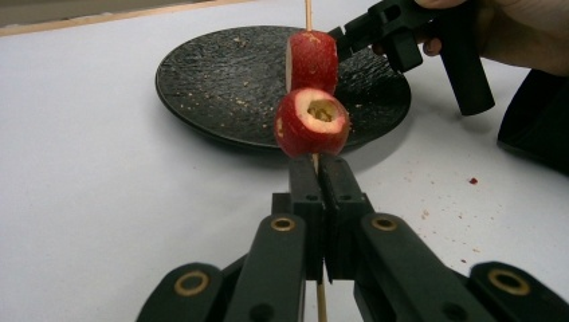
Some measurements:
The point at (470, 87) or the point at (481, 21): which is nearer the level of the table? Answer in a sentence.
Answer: The one that's lower is the point at (470, 87).
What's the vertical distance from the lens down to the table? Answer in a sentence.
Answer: The camera is 13.7cm above the table.
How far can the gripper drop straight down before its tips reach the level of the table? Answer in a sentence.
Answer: The fingertips are 5.4cm off the table.
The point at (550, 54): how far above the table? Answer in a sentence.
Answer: Measured up from the table, the point at (550, 54) is at 6.8cm.
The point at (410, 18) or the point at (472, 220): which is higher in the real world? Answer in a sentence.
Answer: Of the point at (410, 18) and the point at (472, 220), the point at (410, 18) is higher.
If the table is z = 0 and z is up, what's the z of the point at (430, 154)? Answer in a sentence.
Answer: Relative to the table, the height of the point at (430, 154) is 0.0cm.
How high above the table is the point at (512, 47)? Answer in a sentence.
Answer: The point at (512, 47) is 6.4cm above the table.
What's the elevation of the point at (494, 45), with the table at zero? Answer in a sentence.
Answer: The point at (494, 45) is 6.2cm above the table.
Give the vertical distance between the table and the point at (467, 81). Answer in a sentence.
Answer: The point at (467, 81) is 3.8cm above the table.
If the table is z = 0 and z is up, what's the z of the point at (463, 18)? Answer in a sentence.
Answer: Measured up from the table, the point at (463, 18) is at 7.7cm.
